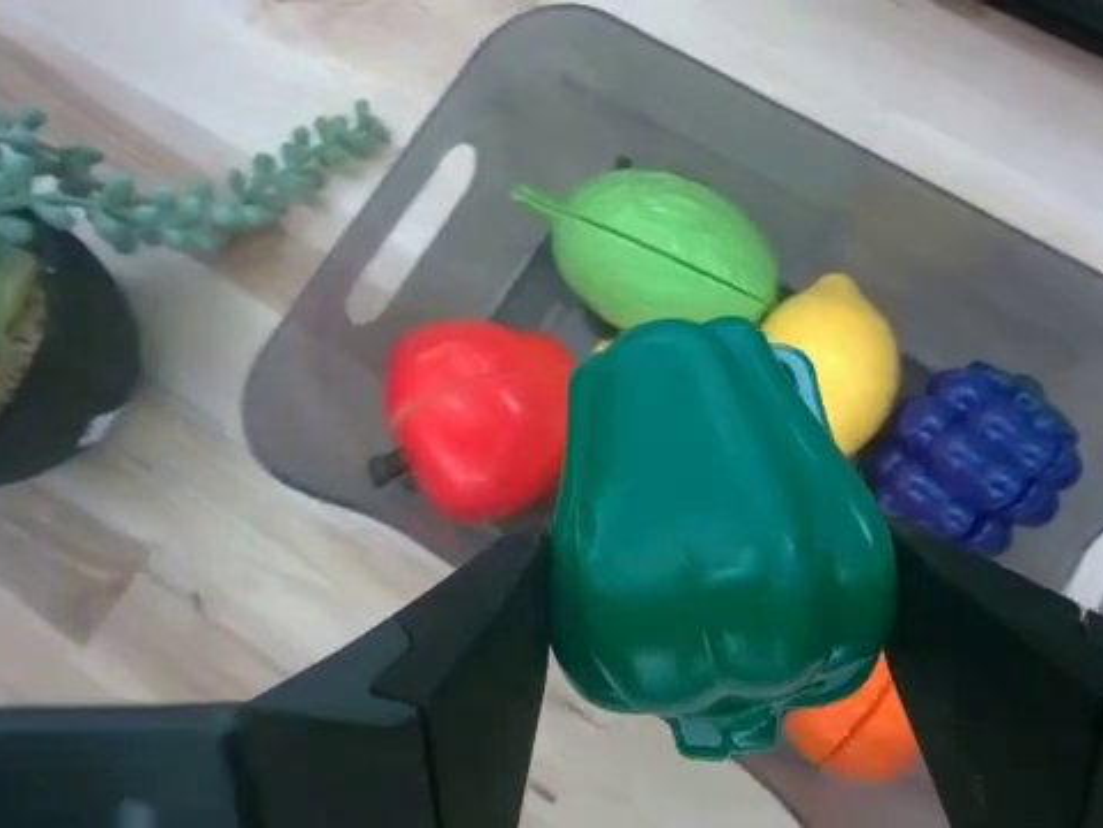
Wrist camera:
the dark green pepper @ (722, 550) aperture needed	4.1 cm
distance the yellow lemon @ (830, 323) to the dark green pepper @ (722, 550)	14.0 cm
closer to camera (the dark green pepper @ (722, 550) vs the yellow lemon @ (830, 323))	The dark green pepper
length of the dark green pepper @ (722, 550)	5.8 cm
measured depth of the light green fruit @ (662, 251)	20.9 cm
